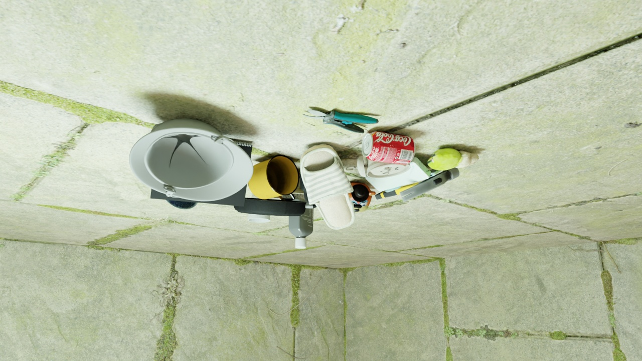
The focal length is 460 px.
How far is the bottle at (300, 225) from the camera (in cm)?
150.5
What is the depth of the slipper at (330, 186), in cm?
113.6
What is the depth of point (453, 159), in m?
1.081
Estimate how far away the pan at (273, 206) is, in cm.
127.5
